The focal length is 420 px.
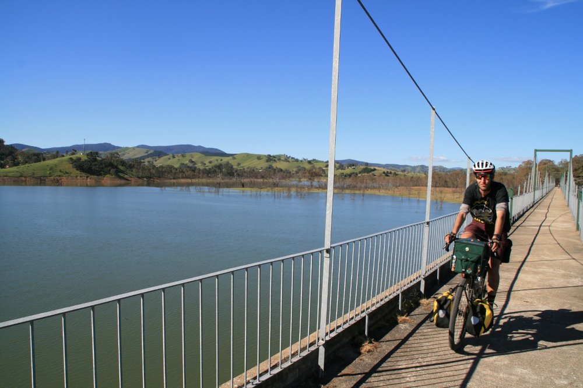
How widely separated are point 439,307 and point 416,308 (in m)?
1.71

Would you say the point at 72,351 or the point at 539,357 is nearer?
the point at 539,357

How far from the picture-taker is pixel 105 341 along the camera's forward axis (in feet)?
24.5

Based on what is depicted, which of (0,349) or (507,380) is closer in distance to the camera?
(507,380)

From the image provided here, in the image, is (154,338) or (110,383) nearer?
(110,383)

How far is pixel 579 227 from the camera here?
14.4m

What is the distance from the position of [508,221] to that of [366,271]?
321 inches

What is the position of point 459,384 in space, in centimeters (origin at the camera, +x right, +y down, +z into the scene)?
(139, 159, 348)

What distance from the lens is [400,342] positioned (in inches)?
174

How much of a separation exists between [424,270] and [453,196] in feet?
178

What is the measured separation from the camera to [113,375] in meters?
6.32

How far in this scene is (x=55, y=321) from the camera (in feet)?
26.3

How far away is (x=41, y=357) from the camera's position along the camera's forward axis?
679 cm

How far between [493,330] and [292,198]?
45.8 metres

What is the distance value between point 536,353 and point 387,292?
1678 mm

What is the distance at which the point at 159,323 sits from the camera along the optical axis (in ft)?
26.4

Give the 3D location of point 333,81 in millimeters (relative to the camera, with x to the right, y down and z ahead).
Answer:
(339, -913, 3406)

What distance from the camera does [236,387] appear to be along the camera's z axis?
310 cm

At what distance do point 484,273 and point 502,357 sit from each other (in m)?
0.80

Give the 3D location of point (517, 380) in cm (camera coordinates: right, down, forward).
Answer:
(193, 159, 357)

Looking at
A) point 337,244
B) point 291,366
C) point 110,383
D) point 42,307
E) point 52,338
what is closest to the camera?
point 291,366

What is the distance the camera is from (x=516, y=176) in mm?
62594

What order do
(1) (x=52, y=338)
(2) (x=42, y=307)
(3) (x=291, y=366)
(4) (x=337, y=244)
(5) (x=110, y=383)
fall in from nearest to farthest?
1. (3) (x=291, y=366)
2. (4) (x=337, y=244)
3. (5) (x=110, y=383)
4. (1) (x=52, y=338)
5. (2) (x=42, y=307)
